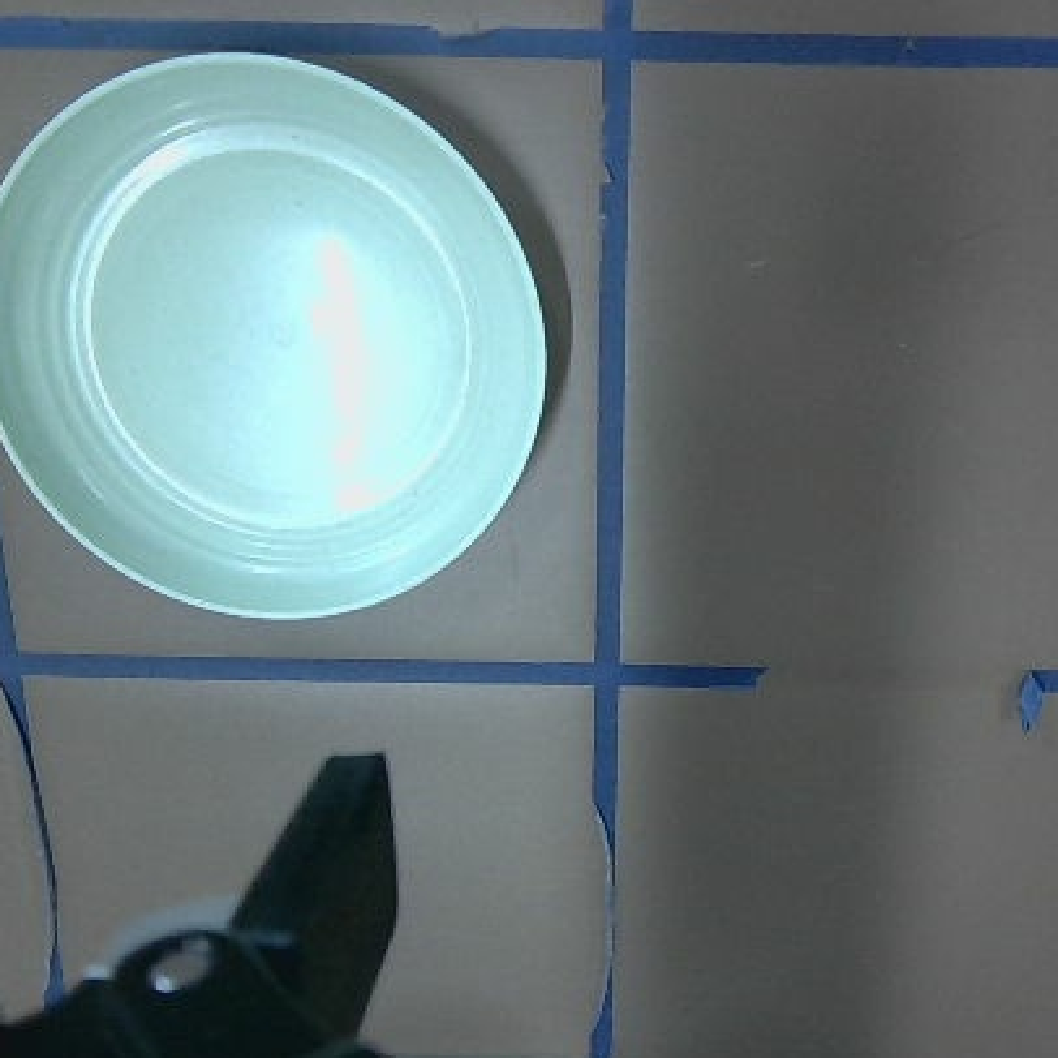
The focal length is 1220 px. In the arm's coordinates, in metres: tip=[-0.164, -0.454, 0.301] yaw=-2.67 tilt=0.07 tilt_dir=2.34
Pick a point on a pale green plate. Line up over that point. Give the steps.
Pale green plate: at (254, 332)
Spot straight below the gripper: (697, 367)
Offset right in the picture ≈ -0.161 m
Offset up in the picture ≈ 0.017 m
Picture right, in the arm's axes = (cos(yaw), sin(yaw)) = (cos(-2.67), sin(-2.67)) = (-0.891, -0.454)
Picture up, in the arm's axes = (-sin(yaw), cos(yaw)) = (0.454, -0.891)
Move = offset right × picture right + offset up × picture up = -0.161 × (-0.891, -0.454) + 0.017 × (0.454, -0.891) = (0.151, 0.058) m
Target = tip + move = (-0.164, -0.454) + (0.151, 0.058) = (-0.013, -0.396) m
Length of the move = √(0.151² + 0.058²) = 0.162 m
Lined up before moving (within 0.02 m)? 0.162 ≥ 0.02, so no
